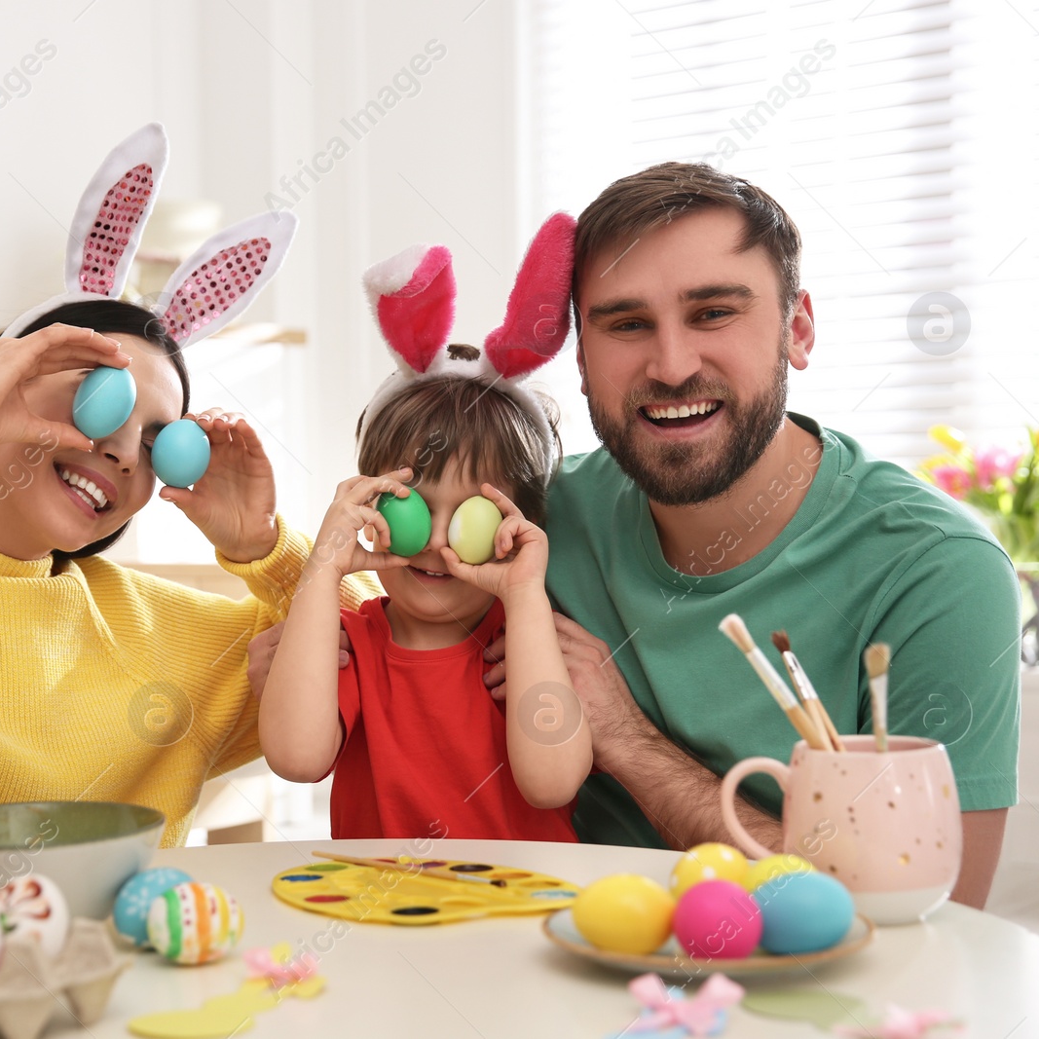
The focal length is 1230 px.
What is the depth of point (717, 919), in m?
0.630
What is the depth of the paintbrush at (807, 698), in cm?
79.2
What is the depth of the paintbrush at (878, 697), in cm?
72.4
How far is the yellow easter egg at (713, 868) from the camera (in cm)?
71.3
